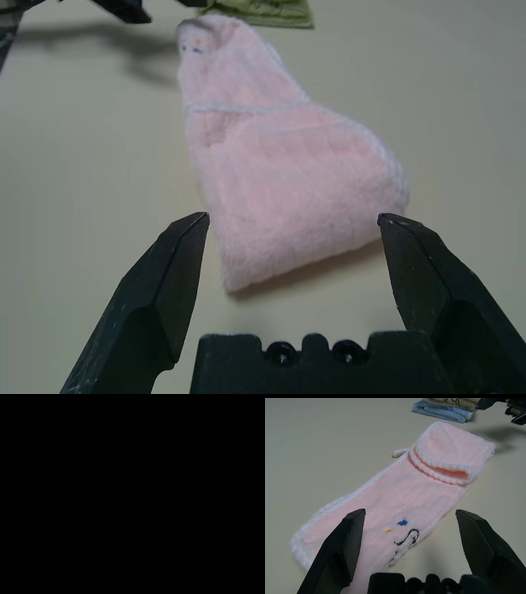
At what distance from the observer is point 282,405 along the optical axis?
514mm

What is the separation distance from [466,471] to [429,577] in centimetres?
19.3

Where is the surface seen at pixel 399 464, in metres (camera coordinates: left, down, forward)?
(-0.006, -0.055, 0.269)

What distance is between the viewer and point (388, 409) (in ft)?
1.706

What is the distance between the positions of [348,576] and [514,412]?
392 millimetres

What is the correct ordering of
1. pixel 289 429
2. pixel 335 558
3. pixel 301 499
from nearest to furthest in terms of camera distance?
1. pixel 335 558
2. pixel 301 499
3. pixel 289 429

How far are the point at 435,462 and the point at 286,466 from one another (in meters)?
0.252

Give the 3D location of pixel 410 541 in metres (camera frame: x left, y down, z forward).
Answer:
(-0.016, 0.047, 0.172)

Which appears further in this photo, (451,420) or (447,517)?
(451,420)

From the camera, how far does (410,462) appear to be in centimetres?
27.3

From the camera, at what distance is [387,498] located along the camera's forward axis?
0.719 ft

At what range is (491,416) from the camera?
1.615ft

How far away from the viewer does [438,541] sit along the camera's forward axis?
18.1cm

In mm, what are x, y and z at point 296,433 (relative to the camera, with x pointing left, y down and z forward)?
(230, -148, 372)

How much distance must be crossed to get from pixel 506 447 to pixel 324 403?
56.6 cm

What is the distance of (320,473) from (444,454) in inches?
8.14

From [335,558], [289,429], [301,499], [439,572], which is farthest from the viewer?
[289,429]

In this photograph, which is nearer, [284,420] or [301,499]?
[301,499]

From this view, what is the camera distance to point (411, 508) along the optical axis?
201 mm

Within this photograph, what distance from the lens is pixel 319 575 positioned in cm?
6.4

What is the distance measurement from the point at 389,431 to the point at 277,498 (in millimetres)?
282

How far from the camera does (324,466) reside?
28.0cm

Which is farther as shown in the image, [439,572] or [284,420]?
[284,420]
